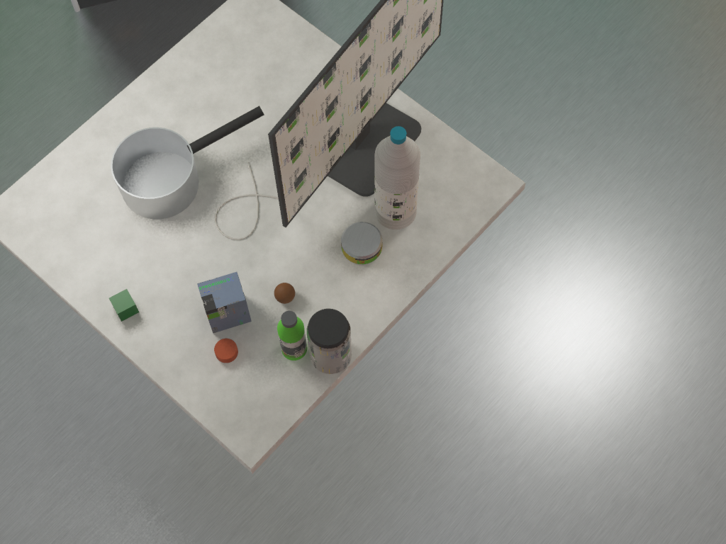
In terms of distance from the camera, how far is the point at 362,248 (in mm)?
2353

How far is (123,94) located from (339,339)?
2.690 feet

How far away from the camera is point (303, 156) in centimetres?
219.7

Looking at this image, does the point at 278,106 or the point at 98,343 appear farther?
the point at 98,343

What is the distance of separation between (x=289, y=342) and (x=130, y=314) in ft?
1.164

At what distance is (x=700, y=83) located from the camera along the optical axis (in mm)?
3653

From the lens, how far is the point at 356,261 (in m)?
2.362

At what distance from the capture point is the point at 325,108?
2.158 m

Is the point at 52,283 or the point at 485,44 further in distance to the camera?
the point at 485,44

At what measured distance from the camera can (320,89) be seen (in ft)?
6.858

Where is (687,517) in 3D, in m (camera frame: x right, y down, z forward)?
(0.865, 0.655, 3.079)

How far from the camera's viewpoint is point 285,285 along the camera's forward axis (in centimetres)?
231.4

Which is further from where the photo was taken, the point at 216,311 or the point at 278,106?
the point at 278,106

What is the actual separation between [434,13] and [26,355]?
1.614m

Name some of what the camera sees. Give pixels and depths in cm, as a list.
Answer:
- ball (284, 292): 230.6 cm
- can (361, 243): 235.8 cm

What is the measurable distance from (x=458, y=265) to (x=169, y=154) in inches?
46.05

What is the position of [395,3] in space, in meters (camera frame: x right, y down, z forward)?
(0.062, -0.509, 2.183)

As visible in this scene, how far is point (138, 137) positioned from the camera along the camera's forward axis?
7.947ft
